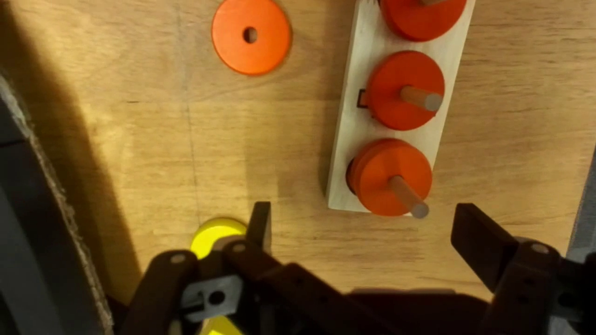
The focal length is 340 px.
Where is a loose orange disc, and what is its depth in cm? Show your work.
Position in the image: (232, 41)
Edge pixels: (211, 37), (292, 37)
Apparent size = 292 - 211 = 81 px
Real size: about 3.8 cm
Distance = focal length * real size / apparent size = 340 * 3.8 / 81 = 16.0 cm
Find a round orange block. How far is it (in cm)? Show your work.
Position in the image: (375, 184)
Edge pixels: (360, 201), (419, 151)
Apparent size = sqrt((419 - 360)^2 + (201 - 151)^2) = 77 px
Real size: about 3.7 cm
Distance = focal length * real size / apparent size = 340 * 3.7 / 77 = 16.3 cm
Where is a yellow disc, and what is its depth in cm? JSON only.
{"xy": [214, 232], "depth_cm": 19.6}
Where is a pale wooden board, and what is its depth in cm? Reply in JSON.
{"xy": [343, 181], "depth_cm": 18.8}
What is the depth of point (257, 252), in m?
0.113
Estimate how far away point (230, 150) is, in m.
0.191
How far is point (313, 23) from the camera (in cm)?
17.2
